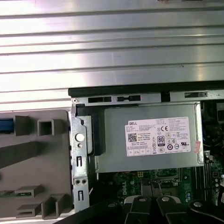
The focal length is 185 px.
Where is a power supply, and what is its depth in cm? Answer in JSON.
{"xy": [151, 138], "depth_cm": 22.2}
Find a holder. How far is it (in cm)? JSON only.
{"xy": [32, 154], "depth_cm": 35.6}
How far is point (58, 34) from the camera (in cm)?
38.2
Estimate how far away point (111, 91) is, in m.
0.213
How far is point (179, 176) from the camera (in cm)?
35.4
